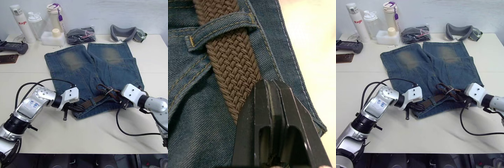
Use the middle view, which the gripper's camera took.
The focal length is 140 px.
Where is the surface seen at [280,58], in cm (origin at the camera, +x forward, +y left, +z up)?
(10.5, -2.2, 1.9)

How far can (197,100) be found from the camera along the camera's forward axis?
0.297 ft

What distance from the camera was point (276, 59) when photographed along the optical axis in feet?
0.339

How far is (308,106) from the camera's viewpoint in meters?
0.096

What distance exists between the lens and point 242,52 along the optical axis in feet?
0.303

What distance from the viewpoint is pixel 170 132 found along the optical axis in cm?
8.5

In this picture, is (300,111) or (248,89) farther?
(248,89)

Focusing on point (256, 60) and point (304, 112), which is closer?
point (304, 112)

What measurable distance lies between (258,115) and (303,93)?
53 mm

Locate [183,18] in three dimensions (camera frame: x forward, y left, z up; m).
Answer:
(0.102, 0.049, 0.047)

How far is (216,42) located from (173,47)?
3.0cm

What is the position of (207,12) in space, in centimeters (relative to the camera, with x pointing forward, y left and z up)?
(9.3, 3.0, 4.8)

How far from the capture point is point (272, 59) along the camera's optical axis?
9.8 centimetres

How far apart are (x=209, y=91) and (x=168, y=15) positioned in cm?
6.2

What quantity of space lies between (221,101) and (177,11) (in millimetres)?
73

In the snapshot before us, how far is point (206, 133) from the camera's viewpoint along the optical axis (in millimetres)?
86

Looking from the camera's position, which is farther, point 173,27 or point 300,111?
point 173,27

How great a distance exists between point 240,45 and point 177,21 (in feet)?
0.167

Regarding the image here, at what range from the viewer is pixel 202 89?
0.309 ft

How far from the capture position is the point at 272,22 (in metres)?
0.111
